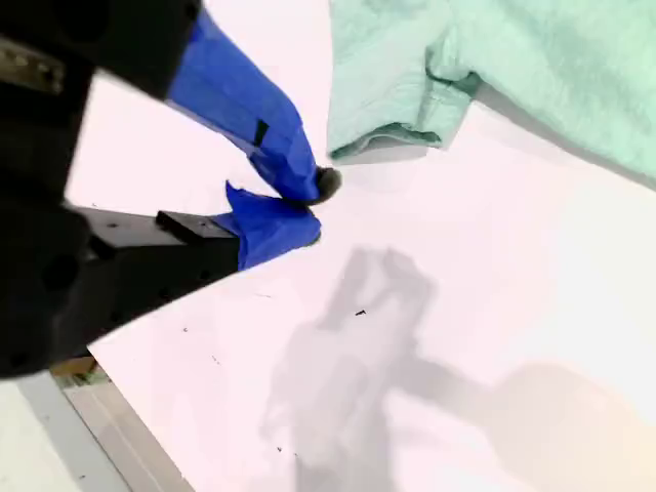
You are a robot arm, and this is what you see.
Answer this for the image: point 599,431 closer to the camera than point 401,349? Write 1 for yes and 0 for no.
1
how far away is point 366,253 from point 599,431
In cm, please.
approx 9.8 cm
Report the depth difference of point 440,413 with respect to point 587,204. In cm, please.
2.7 cm, approximately.
Is point 366,253 at a shallower depth than point 539,238? Write 1 for yes and 0 for no.
0
How far are point 440,413 and point 441,310 from each other, in cm?
Straight line: 4.0 cm.
Give an estimate of the distance between point 539,238 and point 587,204. In cm, please.
It comes to 1.7 cm.
